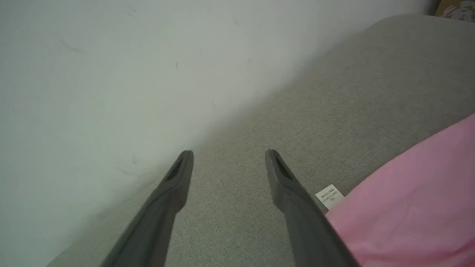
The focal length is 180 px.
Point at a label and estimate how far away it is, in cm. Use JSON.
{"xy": [330, 197], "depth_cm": 22.8}
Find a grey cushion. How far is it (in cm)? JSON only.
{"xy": [385, 91], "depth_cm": 30.4}
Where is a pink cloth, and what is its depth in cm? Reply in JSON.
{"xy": [403, 218], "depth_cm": 18.3}
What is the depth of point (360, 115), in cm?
28.9
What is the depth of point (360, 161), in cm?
24.3
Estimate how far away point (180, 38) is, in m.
0.312
